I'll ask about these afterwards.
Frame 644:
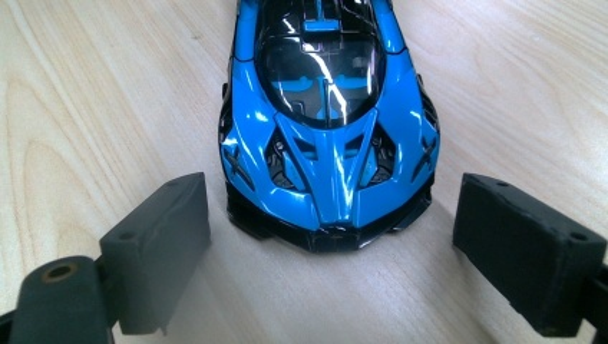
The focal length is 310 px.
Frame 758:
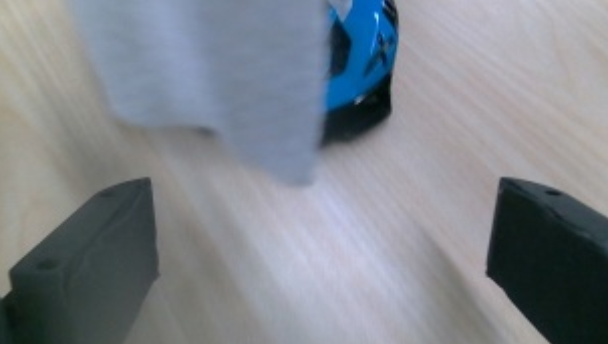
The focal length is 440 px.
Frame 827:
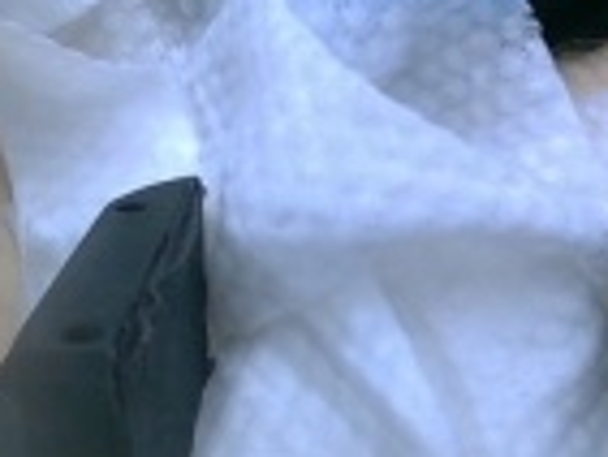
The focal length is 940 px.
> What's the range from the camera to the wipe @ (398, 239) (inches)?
3.5 inches
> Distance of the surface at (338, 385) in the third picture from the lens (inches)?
3.7 inches
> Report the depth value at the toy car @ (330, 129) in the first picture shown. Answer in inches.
3.8 inches
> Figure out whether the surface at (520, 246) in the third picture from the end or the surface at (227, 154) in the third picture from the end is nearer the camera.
the surface at (520, 246) in the third picture from the end
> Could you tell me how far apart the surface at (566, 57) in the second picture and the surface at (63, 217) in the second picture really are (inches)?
6.8 inches
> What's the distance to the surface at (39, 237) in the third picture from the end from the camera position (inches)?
4.1 inches
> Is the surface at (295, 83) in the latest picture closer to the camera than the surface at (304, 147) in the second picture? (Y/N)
Y
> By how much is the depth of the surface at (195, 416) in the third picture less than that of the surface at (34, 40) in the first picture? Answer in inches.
2.4 inches
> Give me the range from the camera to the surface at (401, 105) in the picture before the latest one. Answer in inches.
5.7 inches
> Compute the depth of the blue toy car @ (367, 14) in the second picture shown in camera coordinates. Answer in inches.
5.1 inches
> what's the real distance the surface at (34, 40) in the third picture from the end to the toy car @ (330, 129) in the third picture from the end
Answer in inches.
6.2 inches
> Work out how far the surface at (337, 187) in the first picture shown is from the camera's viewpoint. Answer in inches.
3.6 inches
